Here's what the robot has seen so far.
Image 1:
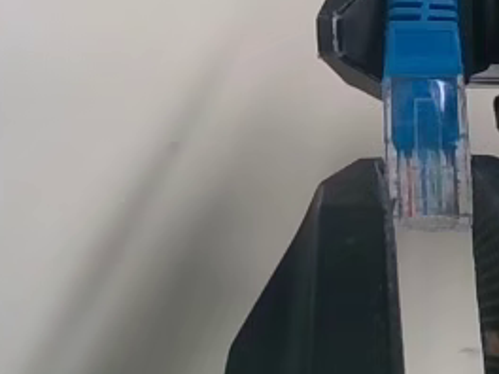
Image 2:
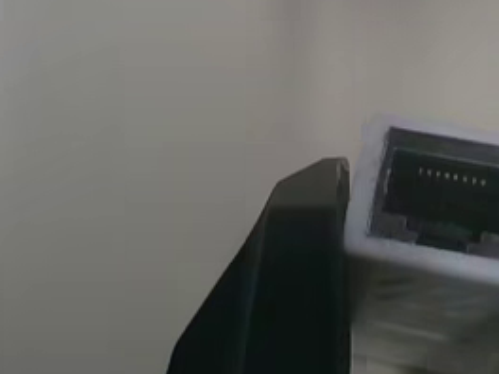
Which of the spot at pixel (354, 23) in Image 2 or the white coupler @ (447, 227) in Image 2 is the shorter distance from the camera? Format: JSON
{"estimate": "white coupler @ (447, 227) in Image 2"}

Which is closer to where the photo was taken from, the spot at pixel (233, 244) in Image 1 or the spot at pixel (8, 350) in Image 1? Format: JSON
{"estimate": "spot at pixel (8, 350) in Image 1"}

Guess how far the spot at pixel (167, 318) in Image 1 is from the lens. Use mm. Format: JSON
{"estimate_mm": 241}

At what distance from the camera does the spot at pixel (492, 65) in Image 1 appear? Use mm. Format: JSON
{"estimate_mm": 166}

